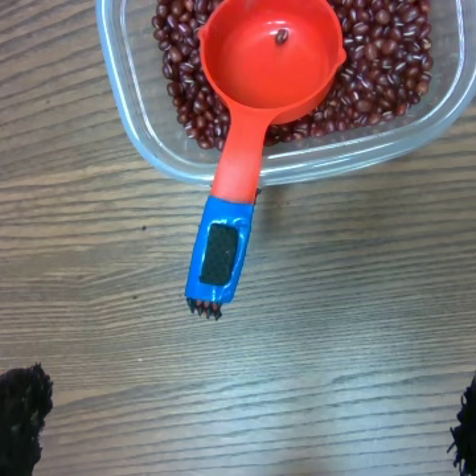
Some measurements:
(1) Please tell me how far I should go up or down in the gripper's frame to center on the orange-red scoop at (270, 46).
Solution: up 2.7 in
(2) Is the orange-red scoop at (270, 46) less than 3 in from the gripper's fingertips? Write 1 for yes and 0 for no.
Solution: 0
